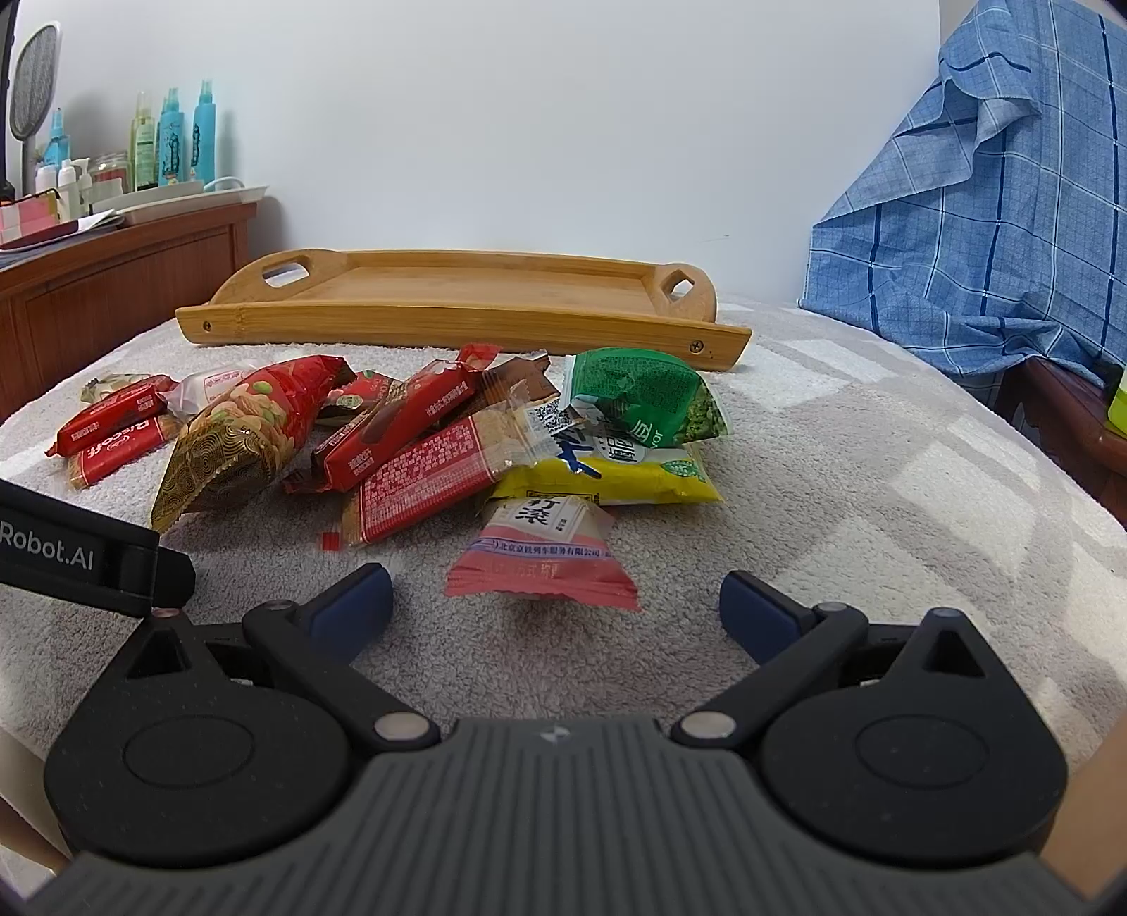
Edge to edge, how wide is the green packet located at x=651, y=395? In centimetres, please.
The real width of the green packet located at x=651, y=395 is roughly 3.5 centimetres.
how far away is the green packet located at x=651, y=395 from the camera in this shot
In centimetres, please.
The distance from the camera to the green packet located at x=651, y=395 is 18.4 centimetres.
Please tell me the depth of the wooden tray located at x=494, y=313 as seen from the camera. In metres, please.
The wooden tray located at x=494, y=313 sits 0.280 metres from the camera.
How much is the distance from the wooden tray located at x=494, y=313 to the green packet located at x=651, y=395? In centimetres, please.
A string stretched from the wooden tray located at x=494, y=313 to the green packet located at x=651, y=395 would measure 13.0 centimetres.
